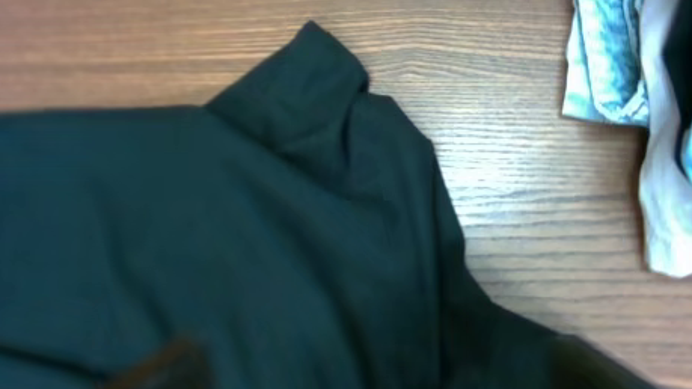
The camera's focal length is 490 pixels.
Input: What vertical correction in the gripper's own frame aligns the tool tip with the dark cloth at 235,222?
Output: Down by 10.7 cm
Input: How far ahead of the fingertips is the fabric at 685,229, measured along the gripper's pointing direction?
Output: 17.1 cm
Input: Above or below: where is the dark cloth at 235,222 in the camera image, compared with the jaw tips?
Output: Above
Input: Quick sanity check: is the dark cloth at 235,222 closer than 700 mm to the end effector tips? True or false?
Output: True
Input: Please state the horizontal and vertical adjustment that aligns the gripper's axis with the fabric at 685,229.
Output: Right by 17.5 cm / down by 7.0 cm
